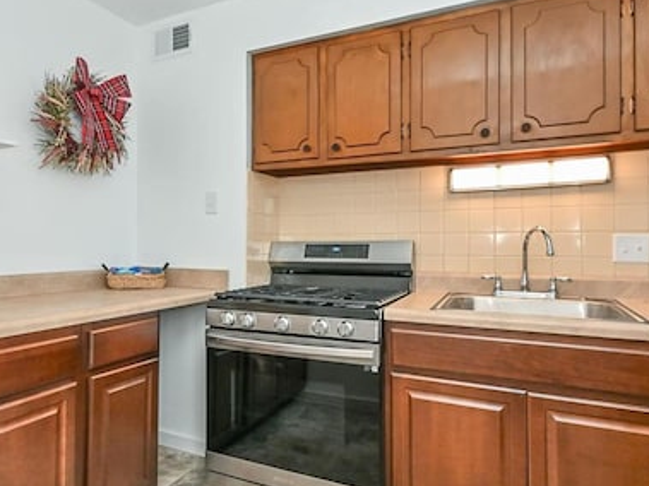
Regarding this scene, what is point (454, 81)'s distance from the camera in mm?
2165

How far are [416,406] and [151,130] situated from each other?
2038 millimetres

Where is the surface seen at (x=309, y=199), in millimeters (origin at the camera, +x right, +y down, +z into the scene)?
(-95, -247, 2761)

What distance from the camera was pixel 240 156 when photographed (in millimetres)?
2549

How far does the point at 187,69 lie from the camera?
2676 mm

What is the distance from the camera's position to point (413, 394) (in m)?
1.87

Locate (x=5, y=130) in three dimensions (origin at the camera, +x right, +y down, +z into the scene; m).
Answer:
(-1.43, -0.51, 2.07)

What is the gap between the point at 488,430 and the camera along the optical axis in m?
1.78

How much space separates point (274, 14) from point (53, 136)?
4.12 ft

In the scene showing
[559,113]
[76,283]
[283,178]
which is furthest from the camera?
[283,178]

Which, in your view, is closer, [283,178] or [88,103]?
[88,103]

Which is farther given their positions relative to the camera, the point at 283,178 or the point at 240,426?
the point at 283,178

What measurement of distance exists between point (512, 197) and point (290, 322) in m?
1.20

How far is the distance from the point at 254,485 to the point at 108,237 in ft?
4.92

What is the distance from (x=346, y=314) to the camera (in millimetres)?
1888

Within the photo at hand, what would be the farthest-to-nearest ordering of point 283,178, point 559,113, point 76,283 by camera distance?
1. point 283,178
2. point 76,283
3. point 559,113

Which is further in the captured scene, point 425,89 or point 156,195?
point 156,195

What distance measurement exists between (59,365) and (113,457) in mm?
483

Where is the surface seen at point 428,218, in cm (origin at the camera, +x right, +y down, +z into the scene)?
(51, -13, 250)

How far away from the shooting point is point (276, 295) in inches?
84.2

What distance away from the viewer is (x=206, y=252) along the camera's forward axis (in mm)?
2622

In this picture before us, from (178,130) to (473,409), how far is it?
202 centimetres

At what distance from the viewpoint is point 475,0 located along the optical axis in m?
2.11
